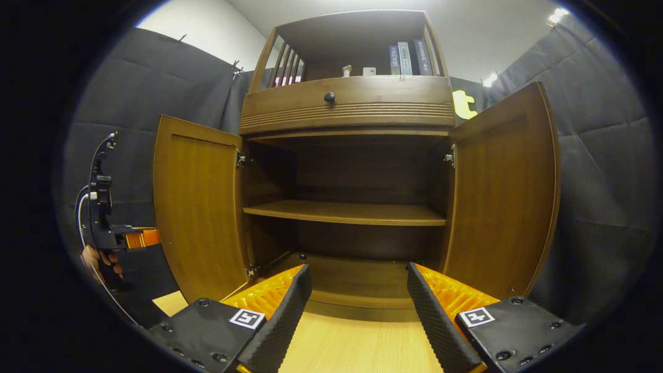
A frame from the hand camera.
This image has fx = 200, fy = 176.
Camera distance of the spot at pixel column 450, row 48?
[A] 42.5 in
[B] 192.3 in
[C] 90.4 in
Answer: [A] 42.5 in
So how far away from us is the wooden shoe cabinet near column 345, row 105 in this picture?
[A] 16.7 in
[B] 26.4 in
Answer: [A] 16.7 in
Please report the distance between the lens and the spot at pixel column 475, row 137.
[A] 10.2 in
[B] 16.1 in
Answer: [A] 10.2 in
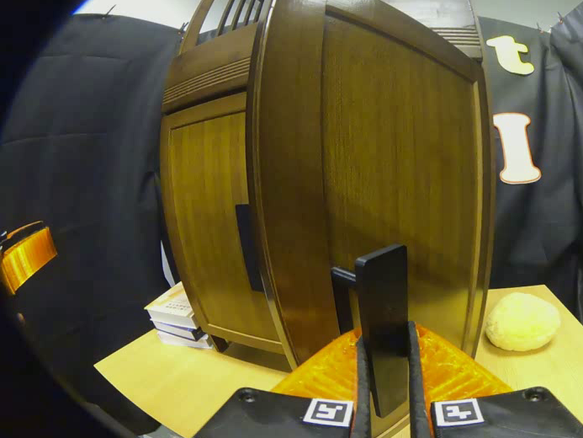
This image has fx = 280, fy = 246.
Camera distance of the pale wooden tabletop near column 575, row 383?
[A] 4.7 in
[B] 7.9 in
Answer: [B] 7.9 in
So how far away from us is the spot at pixel column 277, row 242 in this picture?
[A] 9.9 in
[B] 5.9 in
Answer: [B] 5.9 in
Please report the distance between the lens and the spot at pixel column 437, row 363.
[A] 1.0 in
[B] 3.4 in
[C] 1.9 in
[D] 6.2 in
Answer: [B] 3.4 in
